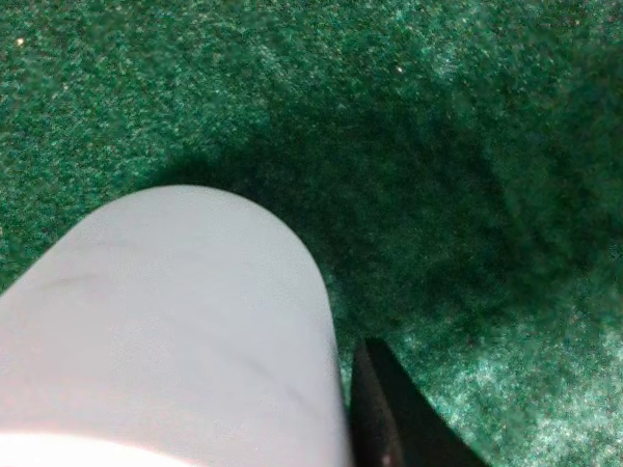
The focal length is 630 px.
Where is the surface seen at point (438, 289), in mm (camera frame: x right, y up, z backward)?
(33, -15, -166)

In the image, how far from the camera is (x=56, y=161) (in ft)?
0.513

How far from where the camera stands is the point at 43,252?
0.534 feet

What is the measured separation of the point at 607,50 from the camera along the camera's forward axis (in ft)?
0.483

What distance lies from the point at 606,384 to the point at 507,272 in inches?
1.74

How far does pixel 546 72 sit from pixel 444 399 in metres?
0.090

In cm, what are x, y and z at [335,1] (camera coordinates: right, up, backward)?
(0.6, 5.3, -14.4)

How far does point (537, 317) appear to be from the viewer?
16.8cm

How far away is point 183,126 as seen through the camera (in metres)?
0.153

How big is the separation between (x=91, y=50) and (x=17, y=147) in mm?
31

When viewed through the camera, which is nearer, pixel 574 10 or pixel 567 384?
pixel 574 10

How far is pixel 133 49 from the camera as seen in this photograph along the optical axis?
0.485 feet

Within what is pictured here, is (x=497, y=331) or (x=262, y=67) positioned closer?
(x=262, y=67)

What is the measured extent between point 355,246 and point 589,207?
5.9 cm

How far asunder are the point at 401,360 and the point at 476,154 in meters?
0.059

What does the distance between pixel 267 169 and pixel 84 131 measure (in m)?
0.045

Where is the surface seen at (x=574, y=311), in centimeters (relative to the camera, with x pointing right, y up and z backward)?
(6.9, -2.0, -16.8)

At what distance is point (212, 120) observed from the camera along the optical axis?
0.153 meters

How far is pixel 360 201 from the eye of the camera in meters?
0.159

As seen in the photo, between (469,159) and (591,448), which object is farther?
(591,448)

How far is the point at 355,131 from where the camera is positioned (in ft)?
0.504
